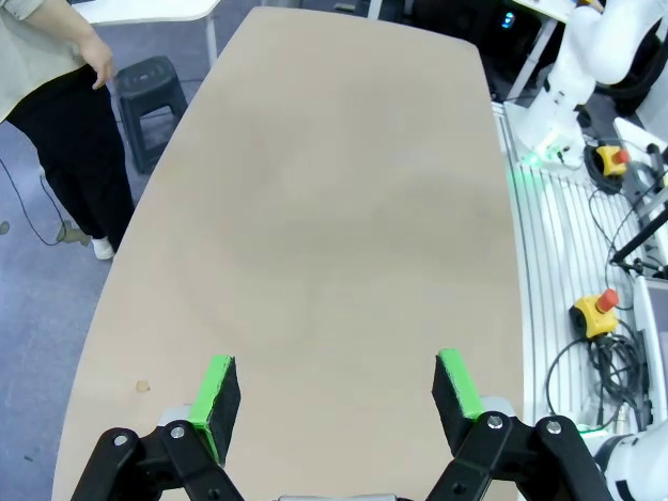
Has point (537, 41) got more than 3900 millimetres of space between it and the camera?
no
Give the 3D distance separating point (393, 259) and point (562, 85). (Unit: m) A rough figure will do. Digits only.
0.62
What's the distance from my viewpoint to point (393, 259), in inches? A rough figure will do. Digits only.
22
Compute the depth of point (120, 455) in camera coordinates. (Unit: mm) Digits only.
80
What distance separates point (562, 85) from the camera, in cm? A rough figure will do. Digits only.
73
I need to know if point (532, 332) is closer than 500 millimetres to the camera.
no
